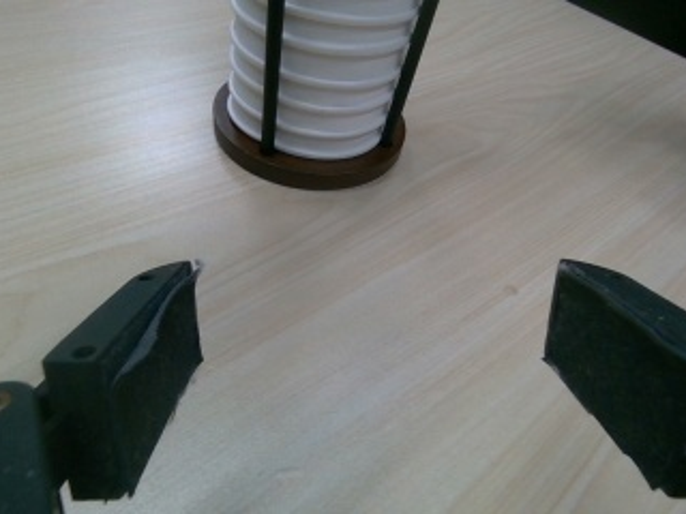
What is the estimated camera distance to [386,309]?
0.20 metres

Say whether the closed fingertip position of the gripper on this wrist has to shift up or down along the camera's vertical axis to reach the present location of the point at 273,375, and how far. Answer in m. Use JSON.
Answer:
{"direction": "down", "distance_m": 0.035}

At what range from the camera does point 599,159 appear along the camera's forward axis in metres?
0.30

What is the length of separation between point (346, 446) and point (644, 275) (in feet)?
0.59

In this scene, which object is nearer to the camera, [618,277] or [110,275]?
[618,277]

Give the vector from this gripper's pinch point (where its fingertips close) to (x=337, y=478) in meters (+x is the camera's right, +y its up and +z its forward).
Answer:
(-0.008, -0.063, 0.034)

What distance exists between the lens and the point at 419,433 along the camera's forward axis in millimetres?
162

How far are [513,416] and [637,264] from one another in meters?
0.12

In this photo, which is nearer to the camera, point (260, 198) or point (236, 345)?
point (236, 345)

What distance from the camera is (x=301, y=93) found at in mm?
205

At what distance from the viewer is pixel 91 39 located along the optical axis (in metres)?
0.29

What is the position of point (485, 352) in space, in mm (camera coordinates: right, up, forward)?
(57, -39, 190)

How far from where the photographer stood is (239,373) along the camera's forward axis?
165 millimetres

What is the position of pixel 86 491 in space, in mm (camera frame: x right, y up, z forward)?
(-38, -35, 67)

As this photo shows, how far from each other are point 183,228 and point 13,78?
15.1 cm

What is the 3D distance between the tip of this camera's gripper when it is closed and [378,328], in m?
0.08

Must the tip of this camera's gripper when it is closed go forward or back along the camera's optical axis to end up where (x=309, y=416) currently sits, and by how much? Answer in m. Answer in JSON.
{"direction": "forward", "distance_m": 0.046}

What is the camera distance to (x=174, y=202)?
0.21 metres

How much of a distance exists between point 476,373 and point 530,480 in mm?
40

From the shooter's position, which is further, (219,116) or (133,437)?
(219,116)

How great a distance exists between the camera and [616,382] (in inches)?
3.14

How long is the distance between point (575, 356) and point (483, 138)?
0.753 ft

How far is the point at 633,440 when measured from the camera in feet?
0.25

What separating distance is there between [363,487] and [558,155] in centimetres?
24.1

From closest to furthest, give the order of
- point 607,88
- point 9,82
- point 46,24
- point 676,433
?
point 676,433, point 9,82, point 46,24, point 607,88

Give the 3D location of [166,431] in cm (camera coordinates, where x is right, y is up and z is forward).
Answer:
(-5.7, -5.6, 14.8)

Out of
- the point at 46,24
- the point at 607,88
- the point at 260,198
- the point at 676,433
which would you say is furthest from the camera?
the point at 607,88
